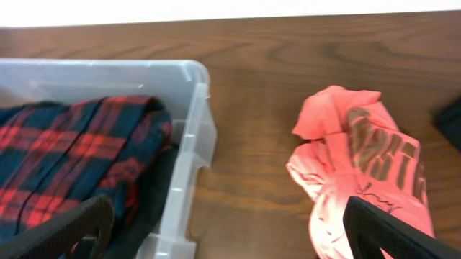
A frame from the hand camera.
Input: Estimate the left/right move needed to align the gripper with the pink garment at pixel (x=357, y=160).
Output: 14.8 cm right
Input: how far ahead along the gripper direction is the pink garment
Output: About 15.8 cm
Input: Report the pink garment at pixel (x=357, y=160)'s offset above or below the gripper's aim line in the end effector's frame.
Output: 7.4 cm down
